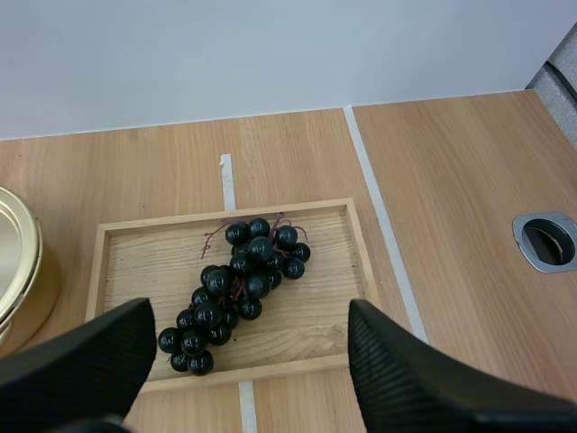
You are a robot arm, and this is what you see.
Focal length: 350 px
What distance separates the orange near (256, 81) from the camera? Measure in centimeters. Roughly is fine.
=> Not in view.
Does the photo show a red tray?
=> No.
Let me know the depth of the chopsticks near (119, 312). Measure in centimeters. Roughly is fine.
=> Chopsticks not visible.
